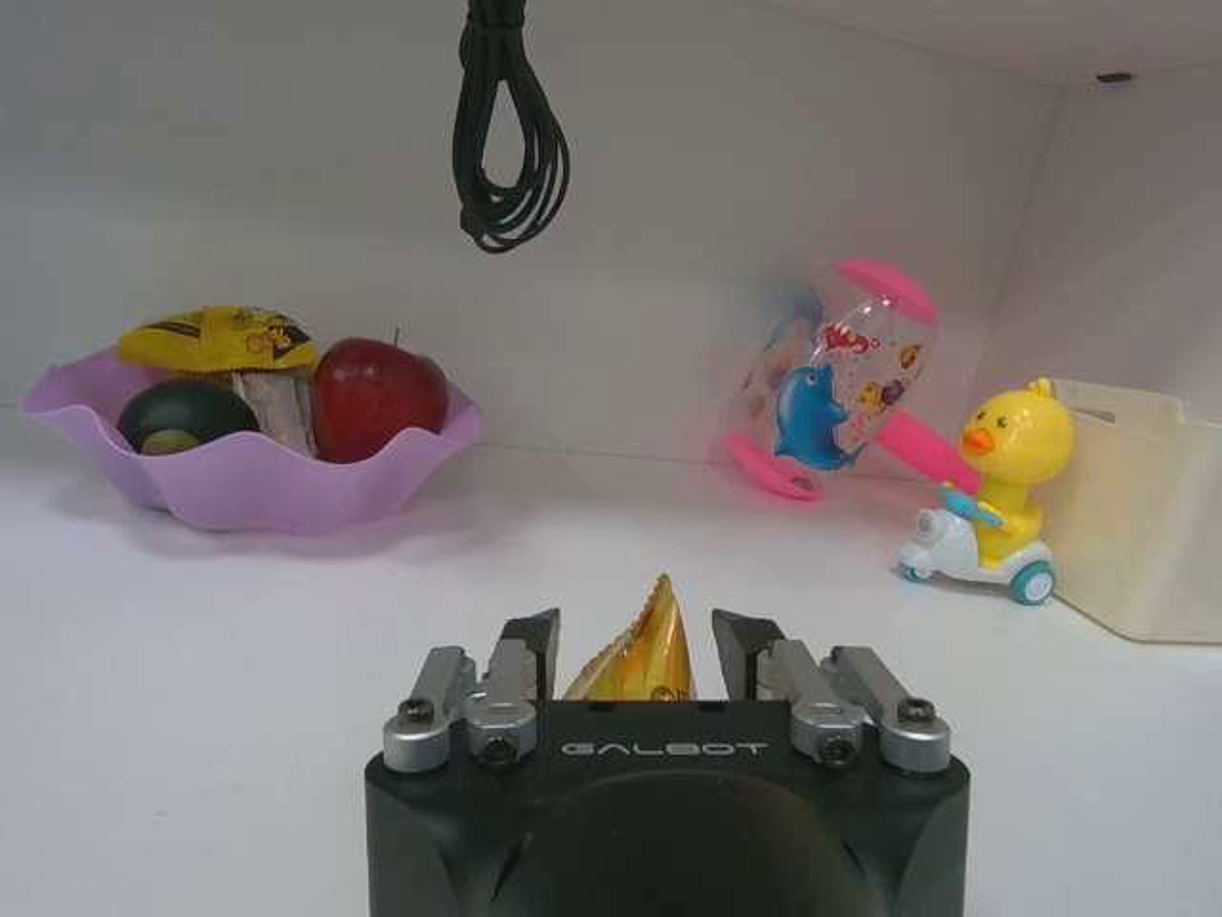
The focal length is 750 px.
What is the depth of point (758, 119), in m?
0.535
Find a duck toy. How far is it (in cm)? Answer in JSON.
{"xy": [982, 539], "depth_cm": 42.6}
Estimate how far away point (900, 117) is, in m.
0.560
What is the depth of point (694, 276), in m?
0.562
